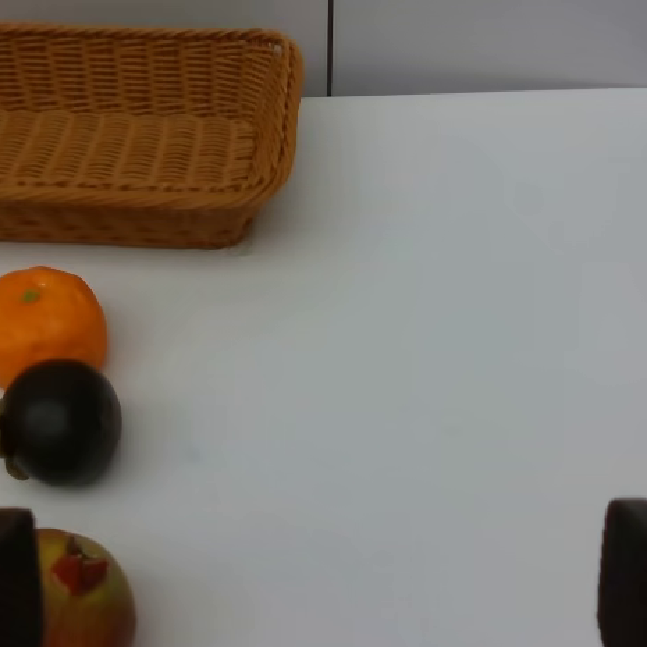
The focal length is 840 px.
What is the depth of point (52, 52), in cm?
61.9
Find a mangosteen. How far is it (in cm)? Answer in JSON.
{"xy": [61, 422], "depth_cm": 39.5}
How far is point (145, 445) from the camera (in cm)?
44.6
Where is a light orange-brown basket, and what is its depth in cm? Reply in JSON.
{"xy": [61, 219], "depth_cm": 52.1}
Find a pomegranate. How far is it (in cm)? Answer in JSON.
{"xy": [81, 600], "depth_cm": 32.0}
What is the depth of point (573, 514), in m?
0.414
